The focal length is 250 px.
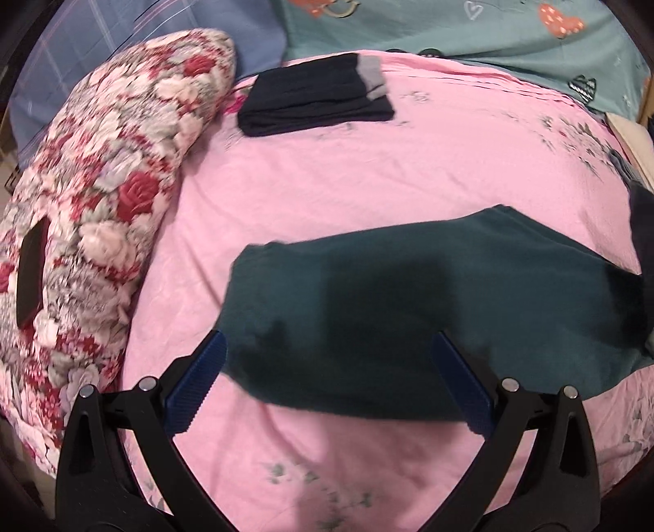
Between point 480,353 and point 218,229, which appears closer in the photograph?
point 480,353

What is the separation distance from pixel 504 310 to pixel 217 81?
1.775ft

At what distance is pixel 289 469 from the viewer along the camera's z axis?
13.3cm

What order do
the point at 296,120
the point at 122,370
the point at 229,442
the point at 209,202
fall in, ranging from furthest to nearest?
the point at 296,120 → the point at 209,202 → the point at 122,370 → the point at 229,442

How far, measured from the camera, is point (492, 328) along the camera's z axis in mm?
159

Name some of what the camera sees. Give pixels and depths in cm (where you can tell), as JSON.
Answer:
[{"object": "dark green pants", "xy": [409, 303], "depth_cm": 17.9}, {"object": "rose-print pillow", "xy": [102, 197]}, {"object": "pink sheet", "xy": [368, 172], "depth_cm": 26.9}]

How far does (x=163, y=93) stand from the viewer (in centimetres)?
26.0

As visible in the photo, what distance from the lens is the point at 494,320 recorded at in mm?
162

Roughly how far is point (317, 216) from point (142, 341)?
233 mm

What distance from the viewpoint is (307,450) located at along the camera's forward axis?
0.14 meters

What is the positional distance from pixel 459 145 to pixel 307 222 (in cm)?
22.9

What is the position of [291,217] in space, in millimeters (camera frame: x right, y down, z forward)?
(-36, -45, 253)

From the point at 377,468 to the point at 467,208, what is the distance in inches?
9.78

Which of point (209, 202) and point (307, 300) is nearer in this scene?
point (307, 300)

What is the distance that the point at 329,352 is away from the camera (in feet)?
0.55

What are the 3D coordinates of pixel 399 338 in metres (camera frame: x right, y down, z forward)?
(0.052, 0.055, 0.168)

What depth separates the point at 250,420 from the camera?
0.516ft

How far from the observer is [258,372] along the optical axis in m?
0.16
